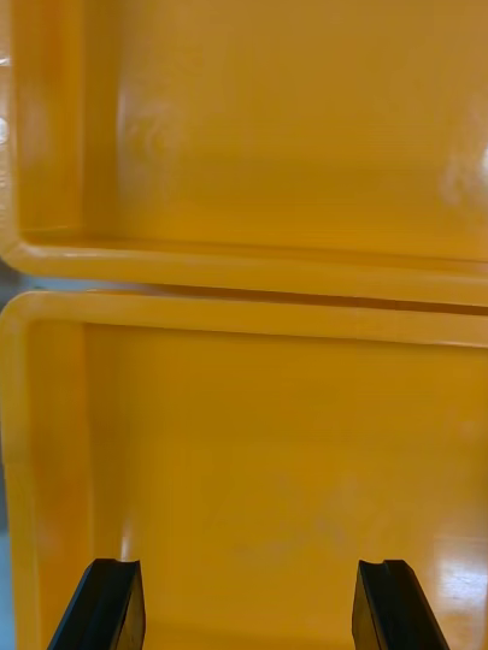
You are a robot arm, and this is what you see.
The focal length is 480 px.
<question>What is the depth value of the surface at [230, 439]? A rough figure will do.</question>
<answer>30 centimetres</answer>
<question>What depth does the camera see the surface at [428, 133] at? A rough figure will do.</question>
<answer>26 centimetres</answer>
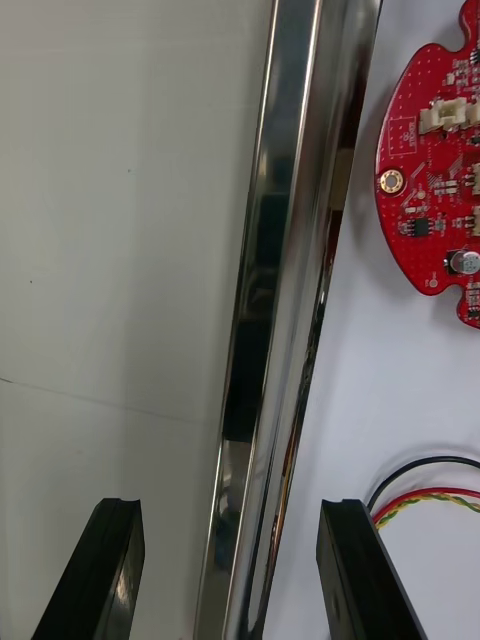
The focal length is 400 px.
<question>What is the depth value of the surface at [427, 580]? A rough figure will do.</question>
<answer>15 centimetres</answer>
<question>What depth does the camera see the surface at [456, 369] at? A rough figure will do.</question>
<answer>13 centimetres</answer>
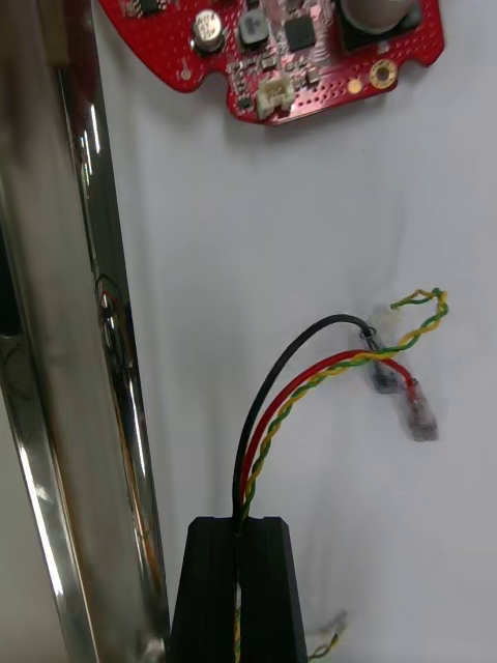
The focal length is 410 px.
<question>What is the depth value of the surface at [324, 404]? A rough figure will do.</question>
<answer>13 centimetres</answer>
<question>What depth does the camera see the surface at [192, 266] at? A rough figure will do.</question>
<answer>12 centimetres</answer>
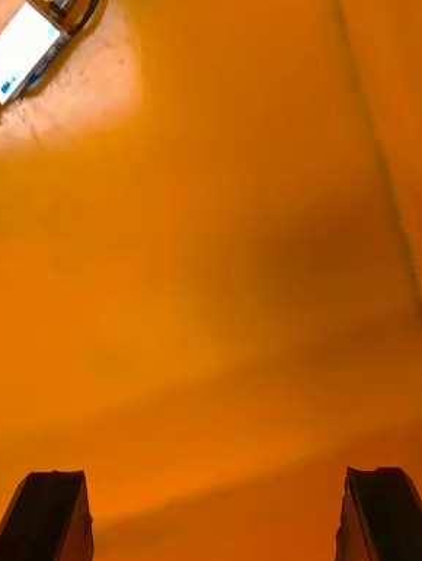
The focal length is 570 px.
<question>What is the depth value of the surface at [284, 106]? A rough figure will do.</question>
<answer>18 centimetres</answer>
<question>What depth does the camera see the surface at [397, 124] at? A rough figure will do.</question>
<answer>17 centimetres</answer>
